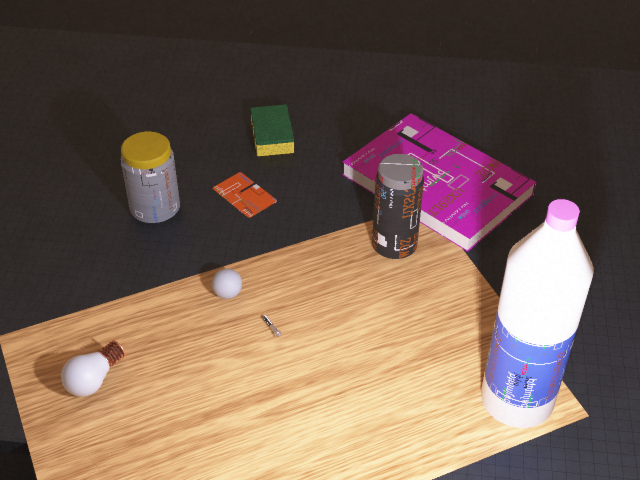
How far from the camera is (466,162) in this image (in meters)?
1.448

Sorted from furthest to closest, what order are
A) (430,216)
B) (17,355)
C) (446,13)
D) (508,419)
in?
(446,13)
(430,216)
(17,355)
(508,419)

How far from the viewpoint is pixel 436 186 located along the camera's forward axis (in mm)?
1411

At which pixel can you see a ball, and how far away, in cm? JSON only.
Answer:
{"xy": [226, 283], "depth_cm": 126.4}

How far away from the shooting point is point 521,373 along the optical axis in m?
1.082

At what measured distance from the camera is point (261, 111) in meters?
1.529

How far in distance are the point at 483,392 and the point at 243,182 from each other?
497 millimetres

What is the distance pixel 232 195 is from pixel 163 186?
123 millimetres

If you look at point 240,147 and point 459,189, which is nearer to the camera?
point 459,189

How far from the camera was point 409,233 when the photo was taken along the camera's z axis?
1307 millimetres

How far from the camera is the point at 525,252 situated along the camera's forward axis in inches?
39.21

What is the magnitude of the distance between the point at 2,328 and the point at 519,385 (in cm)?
65.1

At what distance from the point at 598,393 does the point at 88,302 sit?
0.657 m

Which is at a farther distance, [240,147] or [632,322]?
[240,147]

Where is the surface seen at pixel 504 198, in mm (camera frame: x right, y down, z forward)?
(262, -59, 1393)

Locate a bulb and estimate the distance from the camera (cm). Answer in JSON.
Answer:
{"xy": [90, 369], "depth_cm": 115.4}

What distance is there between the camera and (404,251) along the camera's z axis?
52.28 inches

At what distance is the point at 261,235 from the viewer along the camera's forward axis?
1.376 m

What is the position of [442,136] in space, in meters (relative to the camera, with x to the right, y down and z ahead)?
(0.186, -0.157, 1.491)
